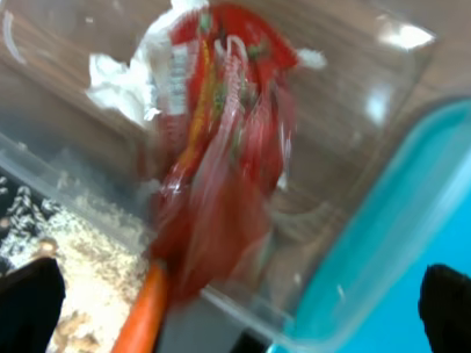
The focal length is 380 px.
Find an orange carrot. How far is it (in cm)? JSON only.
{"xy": [154, 290], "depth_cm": 26.5}
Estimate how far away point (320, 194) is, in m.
0.252
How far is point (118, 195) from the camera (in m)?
0.278
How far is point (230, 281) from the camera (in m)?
0.186
